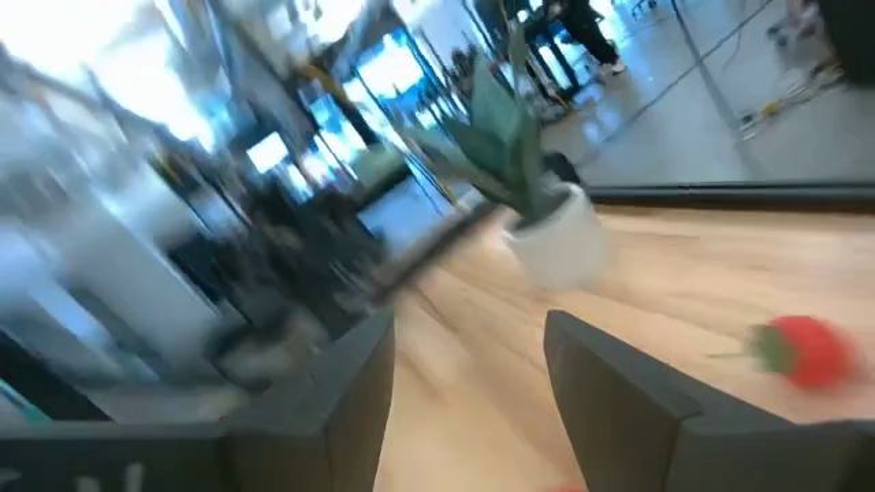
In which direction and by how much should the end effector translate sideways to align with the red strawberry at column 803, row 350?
right 18.5cm
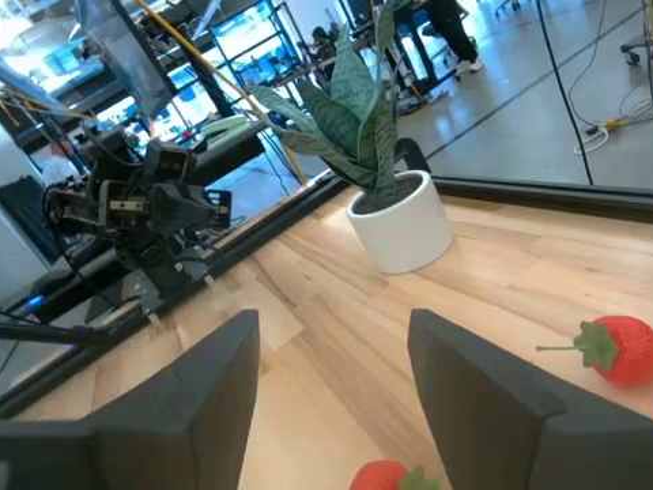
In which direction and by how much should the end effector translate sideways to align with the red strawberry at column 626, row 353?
right 16.9cm
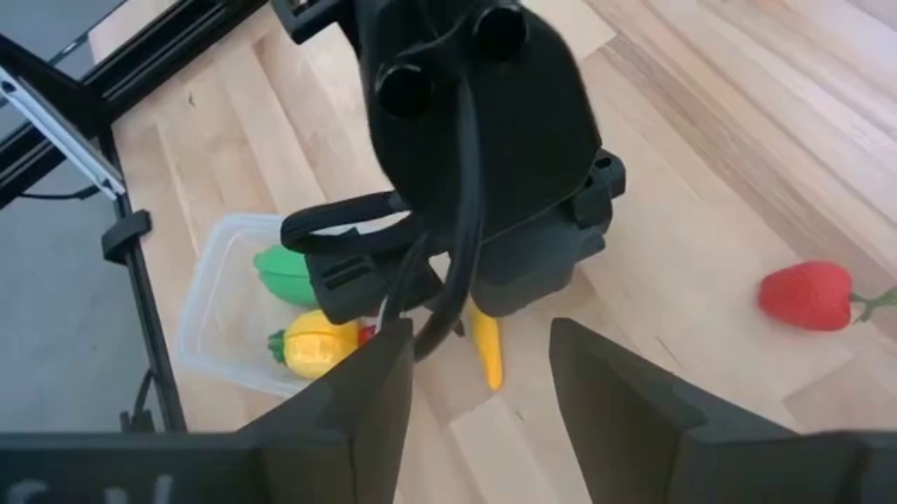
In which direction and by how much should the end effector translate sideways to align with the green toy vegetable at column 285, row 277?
left 12.7cm
